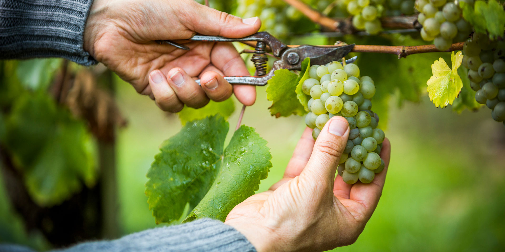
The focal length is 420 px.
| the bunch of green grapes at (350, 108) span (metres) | 0.105 |
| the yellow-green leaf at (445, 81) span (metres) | 0.047 |
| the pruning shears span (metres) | 0.187 |
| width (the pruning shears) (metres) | 0.047 |
